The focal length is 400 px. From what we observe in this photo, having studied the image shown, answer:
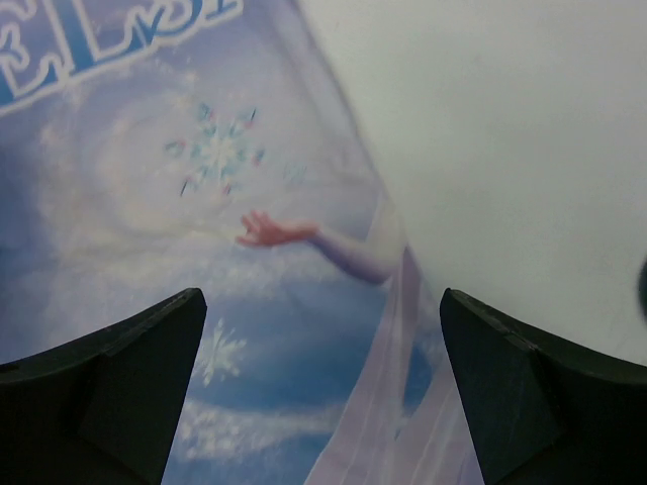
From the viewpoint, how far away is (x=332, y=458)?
0.863ft

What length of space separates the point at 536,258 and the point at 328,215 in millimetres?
143

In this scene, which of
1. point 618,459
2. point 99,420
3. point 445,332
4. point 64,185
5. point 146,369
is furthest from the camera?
point 64,185

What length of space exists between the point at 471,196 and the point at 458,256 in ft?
0.134

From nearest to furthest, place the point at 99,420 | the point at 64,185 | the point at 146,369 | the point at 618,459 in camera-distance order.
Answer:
the point at 618,459 < the point at 99,420 < the point at 146,369 < the point at 64,185

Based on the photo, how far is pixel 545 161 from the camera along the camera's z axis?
0.874 feet

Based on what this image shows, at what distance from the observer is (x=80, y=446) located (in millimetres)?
75

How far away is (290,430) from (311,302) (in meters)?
0.087

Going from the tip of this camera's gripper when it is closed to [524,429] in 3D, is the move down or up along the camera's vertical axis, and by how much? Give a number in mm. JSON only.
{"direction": "down", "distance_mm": 21}

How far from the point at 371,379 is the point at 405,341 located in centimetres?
3.4

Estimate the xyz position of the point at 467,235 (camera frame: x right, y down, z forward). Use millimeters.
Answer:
(99, -3, 266)

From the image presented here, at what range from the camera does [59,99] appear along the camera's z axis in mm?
261

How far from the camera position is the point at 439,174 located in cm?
26.6

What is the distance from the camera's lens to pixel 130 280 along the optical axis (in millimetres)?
261

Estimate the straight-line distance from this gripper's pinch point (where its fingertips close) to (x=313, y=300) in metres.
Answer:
0.116

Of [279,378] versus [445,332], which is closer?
[445,332]

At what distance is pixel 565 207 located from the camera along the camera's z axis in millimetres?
267

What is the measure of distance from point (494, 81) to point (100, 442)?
0.288 m

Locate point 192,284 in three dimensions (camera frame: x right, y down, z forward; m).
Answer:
(-0.084, 0.029, 0.262)

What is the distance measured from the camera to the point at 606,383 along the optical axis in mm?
61

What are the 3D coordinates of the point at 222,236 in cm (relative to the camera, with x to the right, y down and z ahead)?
(-6.4, -0.3, 26.3)

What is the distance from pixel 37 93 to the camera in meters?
0.261

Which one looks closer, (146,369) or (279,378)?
(146,369)

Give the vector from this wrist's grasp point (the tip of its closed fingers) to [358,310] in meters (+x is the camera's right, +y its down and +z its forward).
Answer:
(0.025, 0.025, 0.115)

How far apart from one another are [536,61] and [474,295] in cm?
16.4

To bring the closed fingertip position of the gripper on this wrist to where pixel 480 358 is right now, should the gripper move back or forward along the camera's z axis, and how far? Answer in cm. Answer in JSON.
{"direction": "back", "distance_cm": 3.9}

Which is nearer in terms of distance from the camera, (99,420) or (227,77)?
(99,420)
